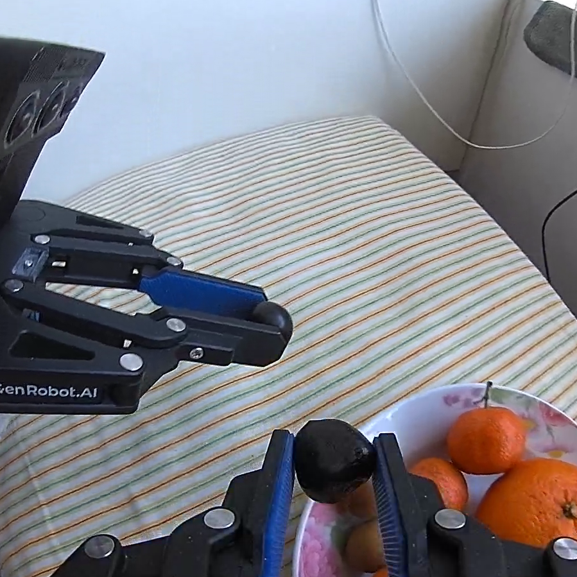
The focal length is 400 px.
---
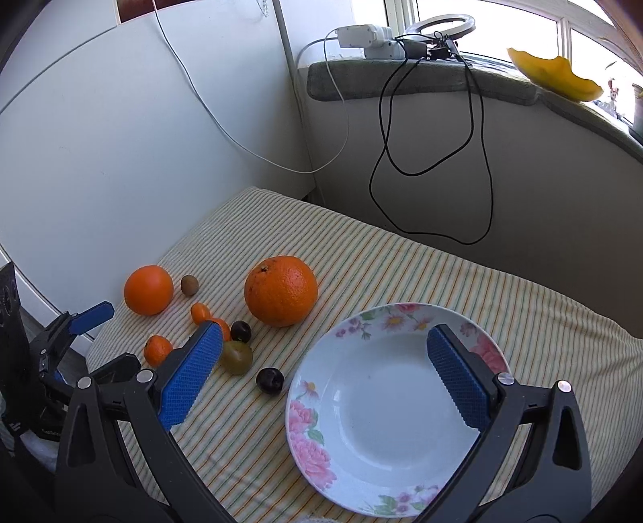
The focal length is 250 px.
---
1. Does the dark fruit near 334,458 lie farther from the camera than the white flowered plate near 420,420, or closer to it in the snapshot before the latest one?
closer
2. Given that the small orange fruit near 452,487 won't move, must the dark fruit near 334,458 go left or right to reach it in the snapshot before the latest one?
right
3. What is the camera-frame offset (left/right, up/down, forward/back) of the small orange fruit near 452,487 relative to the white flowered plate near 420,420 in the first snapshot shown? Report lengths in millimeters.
8 millimetres to the right, 24 millimetres down and 33 millimetres back
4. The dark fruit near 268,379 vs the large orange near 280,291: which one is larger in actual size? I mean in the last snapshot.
the large orange
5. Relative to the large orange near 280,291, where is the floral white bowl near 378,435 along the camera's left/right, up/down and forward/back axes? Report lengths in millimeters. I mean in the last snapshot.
81 millimetres to the right, 110 millimetres down and 61 millimetres back
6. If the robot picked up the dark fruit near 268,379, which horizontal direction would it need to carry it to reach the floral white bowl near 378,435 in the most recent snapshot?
right
